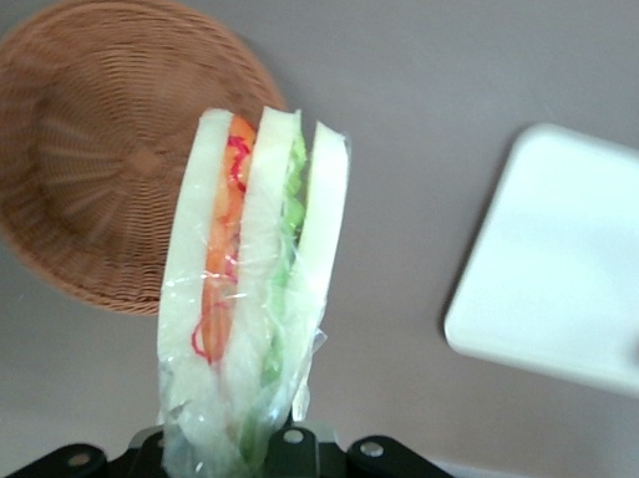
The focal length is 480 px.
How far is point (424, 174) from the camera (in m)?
0.492
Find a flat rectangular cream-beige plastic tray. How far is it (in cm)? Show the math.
Position in the image: (582, 276)
Edge pixels: (570, 380), (629, 149)
Size in the image = √((629 - 570)² + (380 - 149)²) = 238 px
True size ≈ 27.4 cm
Distance = focal length × true size / size in the image = 480 × 27.4 / 238 = 55.3 cm
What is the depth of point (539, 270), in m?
0.530
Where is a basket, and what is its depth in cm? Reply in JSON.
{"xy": [97, 151], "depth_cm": 47.0}
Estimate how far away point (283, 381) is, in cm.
12.1
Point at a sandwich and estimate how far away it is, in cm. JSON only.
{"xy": [252, 300], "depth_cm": 12.1}
